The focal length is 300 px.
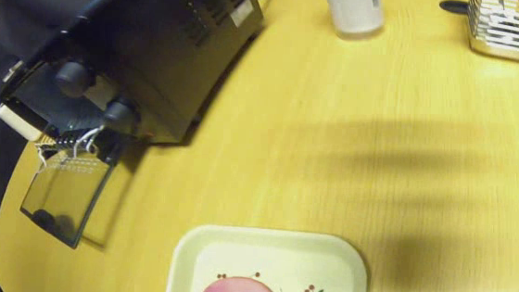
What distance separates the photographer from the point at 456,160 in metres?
0.19

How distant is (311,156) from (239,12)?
246 millimetres

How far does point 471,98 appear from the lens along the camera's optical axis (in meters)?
0.22

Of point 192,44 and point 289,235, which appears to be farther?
point 192,44

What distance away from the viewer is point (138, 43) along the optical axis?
0.24m

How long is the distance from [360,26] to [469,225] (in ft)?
0.88

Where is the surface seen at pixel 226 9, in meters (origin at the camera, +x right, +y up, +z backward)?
(-0.053, 0.191, -0.333)

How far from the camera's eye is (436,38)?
0.923ft

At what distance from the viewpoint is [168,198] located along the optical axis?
0.986 ft

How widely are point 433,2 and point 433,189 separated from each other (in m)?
0.34

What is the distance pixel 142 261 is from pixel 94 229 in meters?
0.12

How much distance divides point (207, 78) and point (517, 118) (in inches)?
12.20

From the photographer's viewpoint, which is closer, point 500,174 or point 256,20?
point 500,174

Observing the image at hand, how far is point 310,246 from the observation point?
0.650 feet

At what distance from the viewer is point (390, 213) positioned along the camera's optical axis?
0.620 feet

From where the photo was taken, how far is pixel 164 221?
0.28 metres

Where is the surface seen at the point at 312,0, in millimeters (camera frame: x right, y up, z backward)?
(63, 283, -451)

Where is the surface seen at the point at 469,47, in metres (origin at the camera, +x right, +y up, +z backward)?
(0.207, 0.137, -0.255)

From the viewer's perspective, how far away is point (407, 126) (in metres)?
0.23

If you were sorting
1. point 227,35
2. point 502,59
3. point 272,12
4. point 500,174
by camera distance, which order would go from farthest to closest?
1. point 272,12
2. point 227,35
3. point 502,59
4. point 500,174

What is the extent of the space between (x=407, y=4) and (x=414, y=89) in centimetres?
21.1

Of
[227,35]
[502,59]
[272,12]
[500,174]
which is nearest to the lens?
[500,174]

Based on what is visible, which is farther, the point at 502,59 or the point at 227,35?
the point at 227,35
